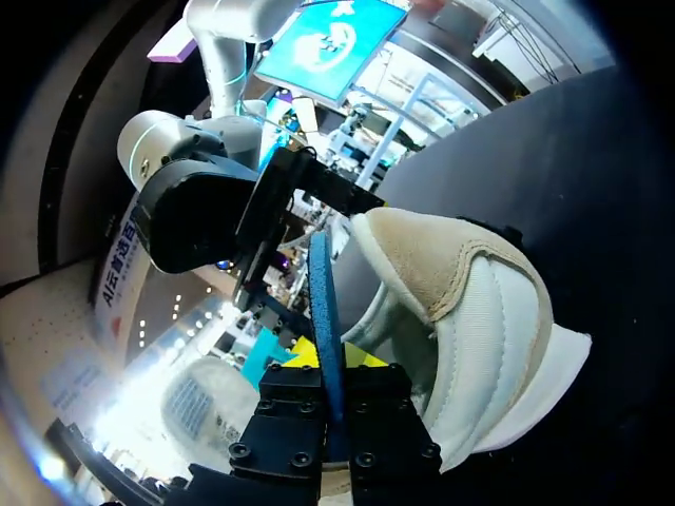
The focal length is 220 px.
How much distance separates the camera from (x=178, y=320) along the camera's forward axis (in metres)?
5.28

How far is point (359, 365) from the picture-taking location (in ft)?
0.29

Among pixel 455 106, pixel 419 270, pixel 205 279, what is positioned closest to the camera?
pixel 419 270

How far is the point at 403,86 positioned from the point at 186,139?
390.2 centimetres

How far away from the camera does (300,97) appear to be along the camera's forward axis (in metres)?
4.30

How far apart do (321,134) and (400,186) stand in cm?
617.0

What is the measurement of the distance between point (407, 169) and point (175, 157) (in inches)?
23.46

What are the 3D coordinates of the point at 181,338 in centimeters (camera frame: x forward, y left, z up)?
(498.8, 442.0, -232.2)

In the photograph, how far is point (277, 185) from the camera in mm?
133

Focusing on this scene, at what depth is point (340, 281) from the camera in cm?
67.1

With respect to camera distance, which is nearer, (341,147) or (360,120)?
(360,120)

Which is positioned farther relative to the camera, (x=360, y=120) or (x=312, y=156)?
(x=360, y=120)

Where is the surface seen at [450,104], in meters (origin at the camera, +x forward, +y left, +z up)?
(2.180, -1.545, 2.061)

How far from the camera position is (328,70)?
1.06 m

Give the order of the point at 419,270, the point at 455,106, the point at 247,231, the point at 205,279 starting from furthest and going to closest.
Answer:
the point at 205,279 → the point at 455,106 → the point at 247,231 → the point at 419,270

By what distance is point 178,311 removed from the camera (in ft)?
17.64

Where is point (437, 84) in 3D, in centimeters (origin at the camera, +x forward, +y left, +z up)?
(176.0, -114.5, 196.2)

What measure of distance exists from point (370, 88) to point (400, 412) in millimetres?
4395

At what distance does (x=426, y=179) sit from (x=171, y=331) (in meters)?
7.23

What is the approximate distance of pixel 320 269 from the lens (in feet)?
0.24

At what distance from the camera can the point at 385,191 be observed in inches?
28.59

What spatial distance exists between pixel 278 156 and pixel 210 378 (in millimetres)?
140
